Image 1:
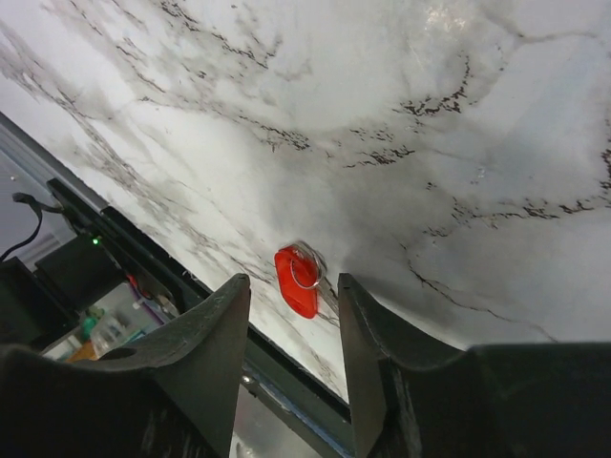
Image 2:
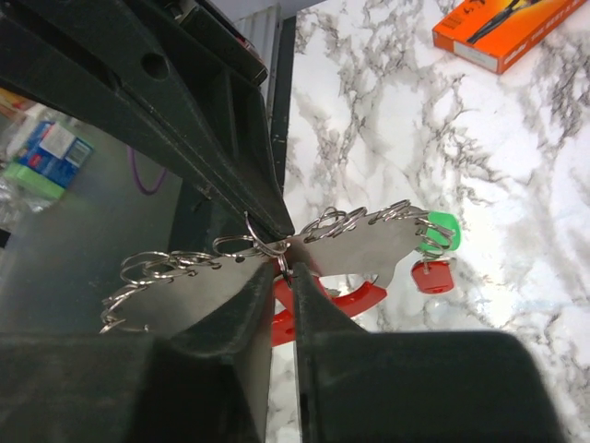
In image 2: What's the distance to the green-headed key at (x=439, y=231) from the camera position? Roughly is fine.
approximately 0.17 metres
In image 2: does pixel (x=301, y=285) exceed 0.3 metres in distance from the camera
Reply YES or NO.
NO
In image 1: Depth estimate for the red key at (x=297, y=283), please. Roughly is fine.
approximately 0.17 metres
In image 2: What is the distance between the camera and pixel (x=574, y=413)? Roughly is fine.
approximately 0.25 metres
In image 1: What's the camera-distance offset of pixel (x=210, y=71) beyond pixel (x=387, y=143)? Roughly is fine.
approximately 0.03 metres
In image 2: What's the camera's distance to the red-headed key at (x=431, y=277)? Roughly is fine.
approximately 0.19 metres
